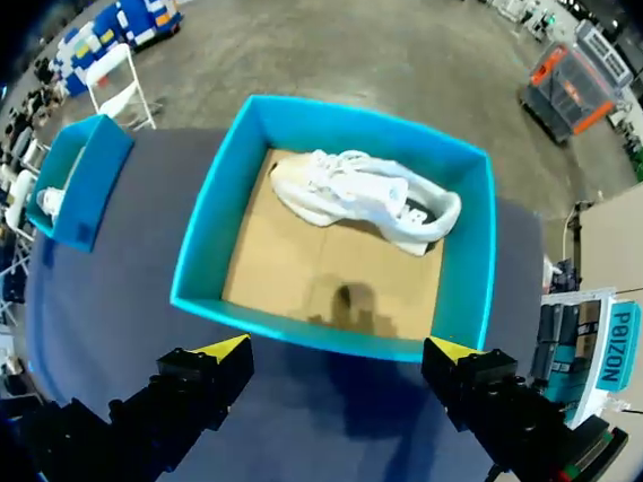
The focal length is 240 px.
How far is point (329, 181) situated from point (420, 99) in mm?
1718

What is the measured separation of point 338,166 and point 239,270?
224 millimetres

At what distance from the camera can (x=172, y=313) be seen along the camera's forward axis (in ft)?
1.158

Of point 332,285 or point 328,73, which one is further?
point 328,73

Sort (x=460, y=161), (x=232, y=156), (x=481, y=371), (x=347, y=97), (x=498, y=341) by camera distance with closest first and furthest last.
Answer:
(x=481, y=371) → (x=232, y=156) → (x=460, y=161) → (x=498, y=341) → (x=347, y=97)

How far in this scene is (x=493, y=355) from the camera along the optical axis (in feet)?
0.223

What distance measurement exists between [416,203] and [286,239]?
21.9cm

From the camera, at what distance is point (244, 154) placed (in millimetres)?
332

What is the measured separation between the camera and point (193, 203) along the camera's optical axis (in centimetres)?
40.2

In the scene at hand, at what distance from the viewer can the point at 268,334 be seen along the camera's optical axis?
22.0 centimetres

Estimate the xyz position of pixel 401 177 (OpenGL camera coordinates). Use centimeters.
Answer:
(11.4, 9.3, -32.2)

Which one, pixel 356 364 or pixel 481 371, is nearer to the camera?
pixel 481 371

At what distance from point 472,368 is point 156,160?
61.4 cm

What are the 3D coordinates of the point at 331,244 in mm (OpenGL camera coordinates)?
(16, -5, -383)

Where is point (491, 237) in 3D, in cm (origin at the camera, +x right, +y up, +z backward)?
(21.9, 0.7, -25.3)

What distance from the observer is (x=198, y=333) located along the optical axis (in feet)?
1.137

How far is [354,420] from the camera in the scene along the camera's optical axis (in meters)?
0.316

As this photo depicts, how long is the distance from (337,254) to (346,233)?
0.039 m

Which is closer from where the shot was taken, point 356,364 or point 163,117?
point 356,364

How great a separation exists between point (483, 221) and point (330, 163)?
23.1 cm

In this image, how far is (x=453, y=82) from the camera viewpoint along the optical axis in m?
1.572

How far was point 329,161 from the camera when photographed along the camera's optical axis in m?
0.321

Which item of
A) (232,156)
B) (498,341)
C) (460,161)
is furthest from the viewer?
(498,341)
